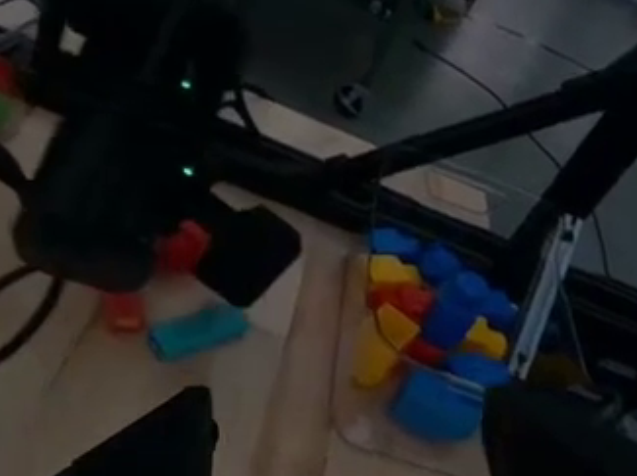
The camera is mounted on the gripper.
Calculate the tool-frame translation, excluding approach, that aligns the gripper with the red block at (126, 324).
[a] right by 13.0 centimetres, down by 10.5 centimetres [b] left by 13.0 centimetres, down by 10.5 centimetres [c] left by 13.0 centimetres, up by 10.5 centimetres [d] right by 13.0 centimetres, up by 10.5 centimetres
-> b
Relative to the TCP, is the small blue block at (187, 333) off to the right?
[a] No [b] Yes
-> a
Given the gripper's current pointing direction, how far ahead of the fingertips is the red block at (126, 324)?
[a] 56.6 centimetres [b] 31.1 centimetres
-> b
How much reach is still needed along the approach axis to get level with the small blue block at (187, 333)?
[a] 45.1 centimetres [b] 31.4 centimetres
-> b
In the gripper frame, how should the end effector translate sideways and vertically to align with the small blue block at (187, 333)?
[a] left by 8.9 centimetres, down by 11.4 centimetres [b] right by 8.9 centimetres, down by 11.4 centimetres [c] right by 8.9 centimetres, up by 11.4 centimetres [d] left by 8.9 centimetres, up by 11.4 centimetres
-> a
